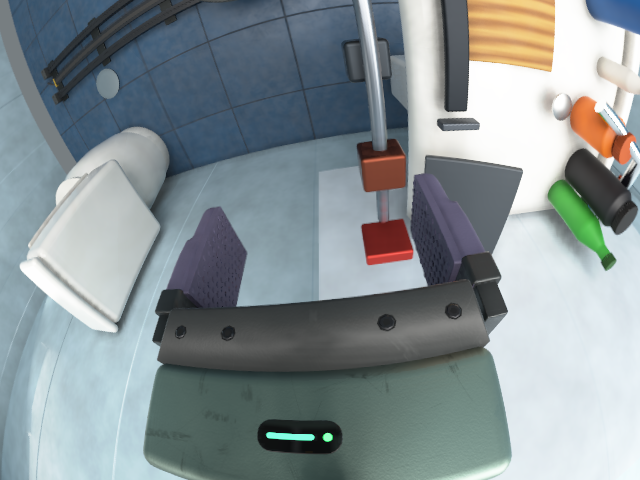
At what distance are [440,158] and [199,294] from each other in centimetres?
33.9

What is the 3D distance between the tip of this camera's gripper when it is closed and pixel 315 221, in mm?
687

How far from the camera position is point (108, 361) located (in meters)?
0.573

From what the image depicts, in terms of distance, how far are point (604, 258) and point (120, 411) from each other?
3.913 ft

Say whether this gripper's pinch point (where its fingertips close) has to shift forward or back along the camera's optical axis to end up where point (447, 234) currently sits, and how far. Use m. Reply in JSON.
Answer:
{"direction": "back", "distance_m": 0.047}

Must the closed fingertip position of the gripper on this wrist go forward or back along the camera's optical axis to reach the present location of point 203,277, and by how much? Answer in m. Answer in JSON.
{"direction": "back", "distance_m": 0.031}

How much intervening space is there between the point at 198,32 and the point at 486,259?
1313mm

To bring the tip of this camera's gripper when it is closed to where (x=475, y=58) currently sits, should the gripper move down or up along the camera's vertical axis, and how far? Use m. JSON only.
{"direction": "up", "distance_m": 0.235}

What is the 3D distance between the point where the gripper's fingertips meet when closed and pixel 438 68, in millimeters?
308

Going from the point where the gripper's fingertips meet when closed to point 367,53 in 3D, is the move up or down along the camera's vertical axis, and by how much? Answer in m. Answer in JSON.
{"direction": "up", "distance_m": 0.172}

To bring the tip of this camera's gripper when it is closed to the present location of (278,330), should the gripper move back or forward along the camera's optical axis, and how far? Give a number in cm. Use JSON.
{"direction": "back", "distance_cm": 6.6}

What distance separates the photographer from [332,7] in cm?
75.5

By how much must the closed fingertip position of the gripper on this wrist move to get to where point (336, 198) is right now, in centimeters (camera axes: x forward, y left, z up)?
(47.1, -3.9, 8.6)

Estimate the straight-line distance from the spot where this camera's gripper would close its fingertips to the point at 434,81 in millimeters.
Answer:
306

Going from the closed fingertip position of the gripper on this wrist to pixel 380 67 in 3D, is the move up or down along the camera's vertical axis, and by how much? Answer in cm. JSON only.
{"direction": "up", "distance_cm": 16.5}

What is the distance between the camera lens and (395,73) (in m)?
0.874

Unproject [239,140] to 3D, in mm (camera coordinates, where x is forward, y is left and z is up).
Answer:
(1224, 417, 516)

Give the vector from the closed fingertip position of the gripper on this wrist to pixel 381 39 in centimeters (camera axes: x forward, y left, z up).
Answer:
(7.8, -6.5, 20.0)

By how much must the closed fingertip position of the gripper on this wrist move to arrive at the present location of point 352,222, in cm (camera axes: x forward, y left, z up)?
(40.7, -6.8, 2.5)

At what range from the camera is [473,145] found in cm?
35.4
